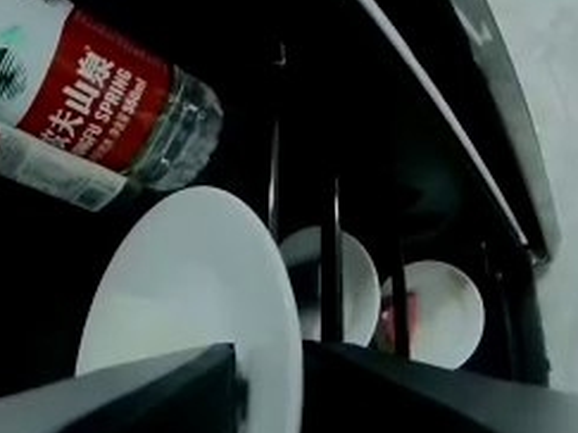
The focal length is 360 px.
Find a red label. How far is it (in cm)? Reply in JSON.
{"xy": [98, 101], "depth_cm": 13.8}
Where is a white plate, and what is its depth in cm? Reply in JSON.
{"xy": [357, 274], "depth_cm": 33.3}
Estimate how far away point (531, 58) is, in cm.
68.5
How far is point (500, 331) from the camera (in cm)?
43.0
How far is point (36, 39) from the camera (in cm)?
11.5
